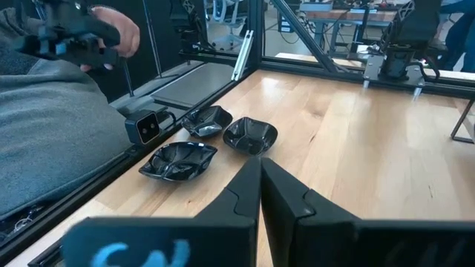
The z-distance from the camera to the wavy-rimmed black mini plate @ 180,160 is 347 mm.
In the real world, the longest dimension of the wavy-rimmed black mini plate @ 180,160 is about 88 mm.
